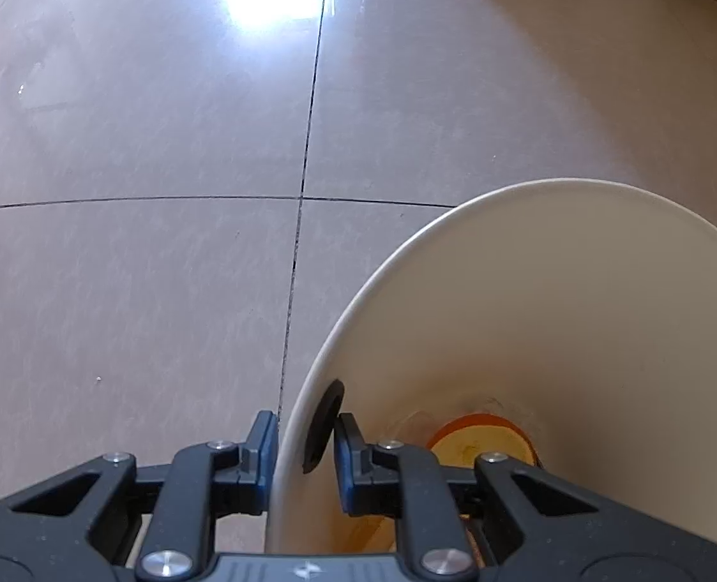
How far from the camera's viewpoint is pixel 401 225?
1.200ft

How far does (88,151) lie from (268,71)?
19.7 centimetres

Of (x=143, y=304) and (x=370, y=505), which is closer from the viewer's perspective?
(x=370, y=505)

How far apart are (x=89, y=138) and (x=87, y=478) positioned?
0.438 metres

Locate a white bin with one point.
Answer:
[599, 328]

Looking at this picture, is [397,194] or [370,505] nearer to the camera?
[370,505]

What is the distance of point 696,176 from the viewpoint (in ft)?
1.442

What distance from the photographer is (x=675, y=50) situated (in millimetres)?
544

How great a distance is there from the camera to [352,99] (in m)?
0.425

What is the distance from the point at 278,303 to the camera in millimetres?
333

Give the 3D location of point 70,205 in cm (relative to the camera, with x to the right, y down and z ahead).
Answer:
(-25.6, -8.0, 37.1)

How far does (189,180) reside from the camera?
0.378 metres

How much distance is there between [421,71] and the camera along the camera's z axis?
17.68 inches

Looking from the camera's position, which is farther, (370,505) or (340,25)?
(340,25)

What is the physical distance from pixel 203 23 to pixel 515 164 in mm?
394

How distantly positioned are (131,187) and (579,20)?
0.592 meters

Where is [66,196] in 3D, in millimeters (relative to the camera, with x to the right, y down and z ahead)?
(-266, -91, 376)

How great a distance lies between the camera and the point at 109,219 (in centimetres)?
36.1
